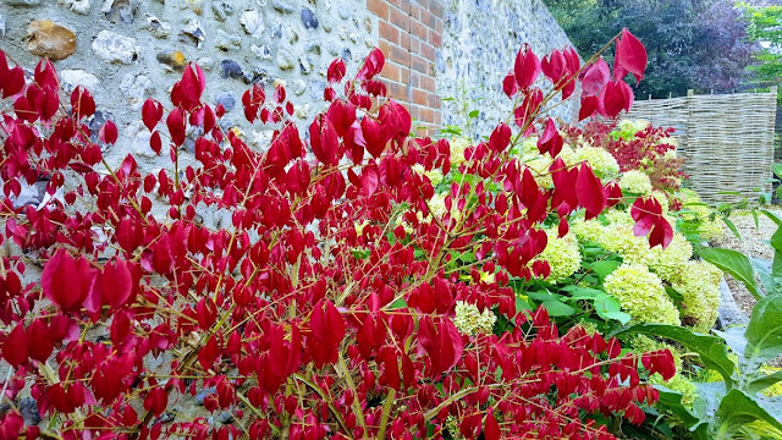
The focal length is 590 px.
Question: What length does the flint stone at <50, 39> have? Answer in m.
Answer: 0.14 m

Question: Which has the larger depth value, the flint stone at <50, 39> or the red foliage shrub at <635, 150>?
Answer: The red foliage shrub

